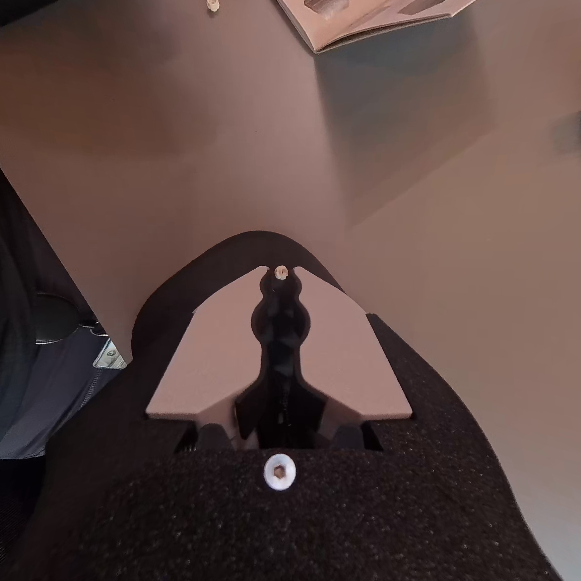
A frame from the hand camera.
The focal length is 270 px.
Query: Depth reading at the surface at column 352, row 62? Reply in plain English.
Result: Maybe 173 mm.
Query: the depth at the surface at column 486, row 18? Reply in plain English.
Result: Maybe 178 mm.
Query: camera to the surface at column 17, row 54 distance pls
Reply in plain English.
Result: Its depth is about 160 mm.
